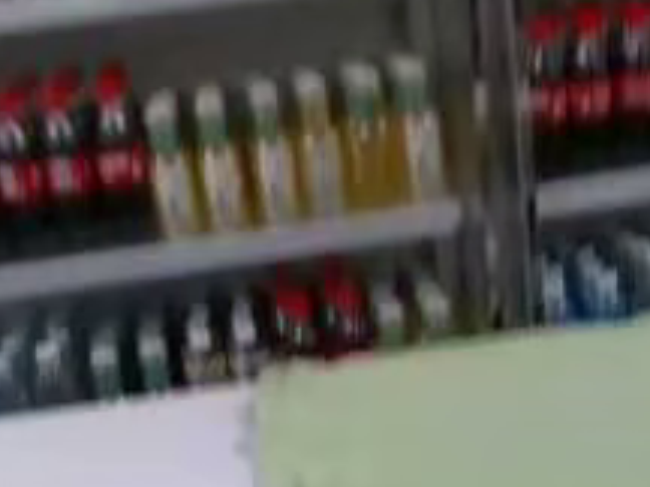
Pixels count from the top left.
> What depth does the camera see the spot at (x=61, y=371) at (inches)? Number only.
44.2
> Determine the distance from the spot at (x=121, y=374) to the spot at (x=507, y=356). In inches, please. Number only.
28.3
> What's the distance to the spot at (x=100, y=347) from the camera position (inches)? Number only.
44.8
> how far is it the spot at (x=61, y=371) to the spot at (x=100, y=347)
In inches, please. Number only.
2.0
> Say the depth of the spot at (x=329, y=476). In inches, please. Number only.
16.3
